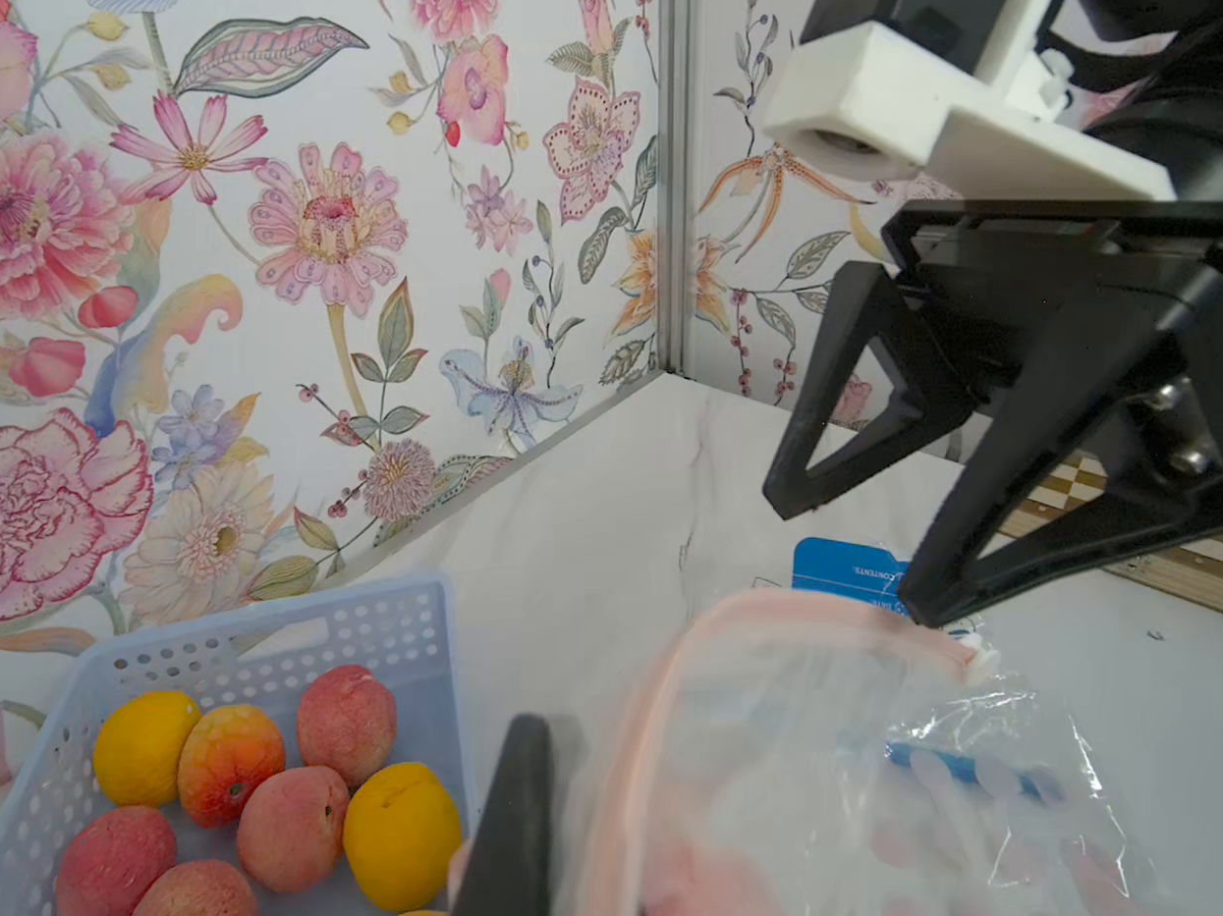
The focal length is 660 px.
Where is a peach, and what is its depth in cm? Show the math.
Pixel: (294, 809)
Edges: (240, 822), (341, 835)
Size in the image = √((341 - 240)² + (835 - 822)²) = 102 px
Real size ≈ 5.6 cm
Depth = focal length · real size / size in the image = 660 · 5.6 / 102 = 36.2 cm
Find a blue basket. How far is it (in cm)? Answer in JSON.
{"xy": [235, 658], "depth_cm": 46.7}
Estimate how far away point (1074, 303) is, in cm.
15.1
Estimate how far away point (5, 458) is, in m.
0.451
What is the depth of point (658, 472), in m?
0.725
